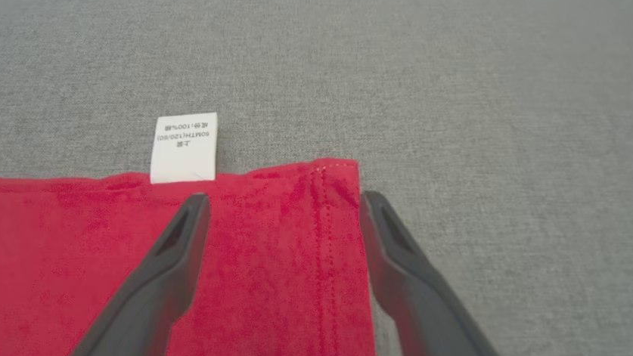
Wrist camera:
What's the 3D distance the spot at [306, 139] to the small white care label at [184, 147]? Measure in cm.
~5.2 cm
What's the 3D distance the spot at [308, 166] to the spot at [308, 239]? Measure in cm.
~3.1 cm
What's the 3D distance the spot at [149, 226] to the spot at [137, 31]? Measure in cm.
~13.3 cm
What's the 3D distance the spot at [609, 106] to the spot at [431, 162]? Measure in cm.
~8.8 cm
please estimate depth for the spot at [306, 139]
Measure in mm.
~163 mm
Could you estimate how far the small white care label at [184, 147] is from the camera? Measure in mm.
~143 mm
